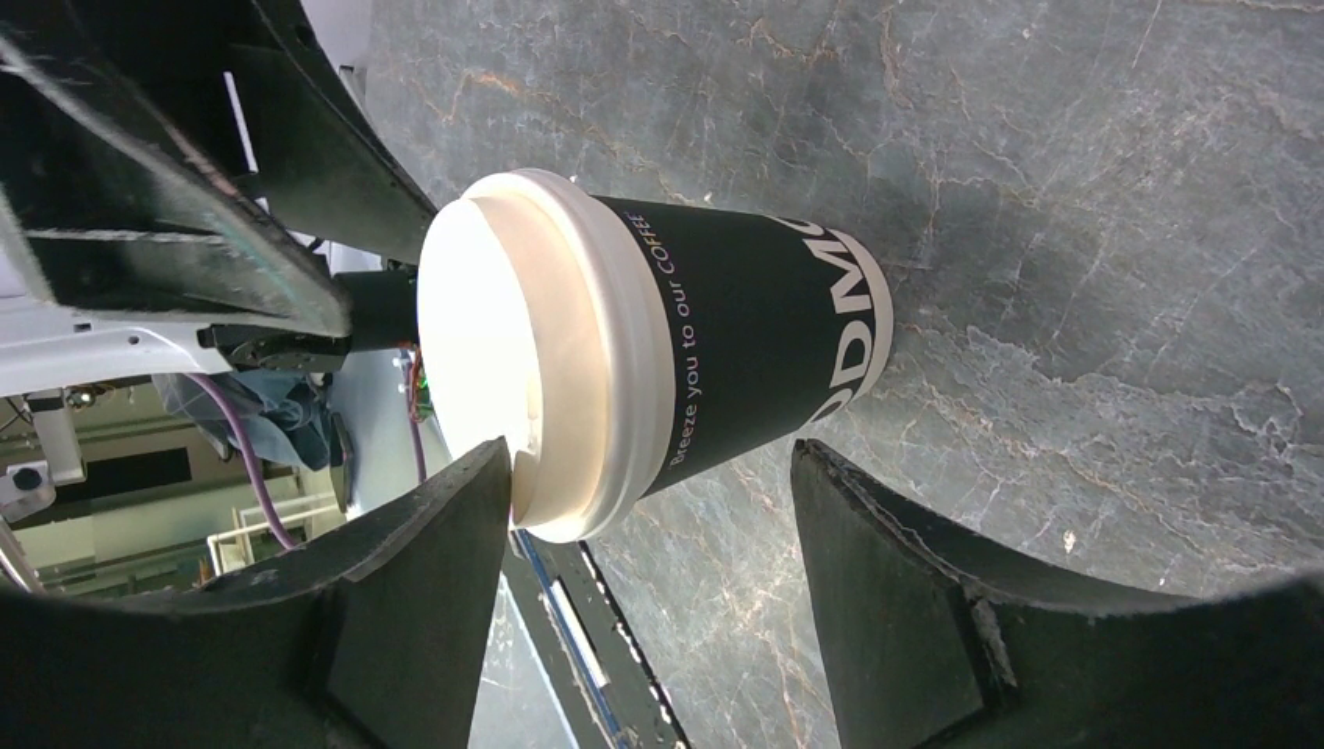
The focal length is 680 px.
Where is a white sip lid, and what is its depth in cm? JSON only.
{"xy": [539, 303], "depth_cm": 11.9}
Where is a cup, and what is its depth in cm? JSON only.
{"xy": [650, 331], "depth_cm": 12.5}
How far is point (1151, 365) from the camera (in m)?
0.152
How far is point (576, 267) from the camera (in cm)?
12.3
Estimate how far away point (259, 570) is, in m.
0.080
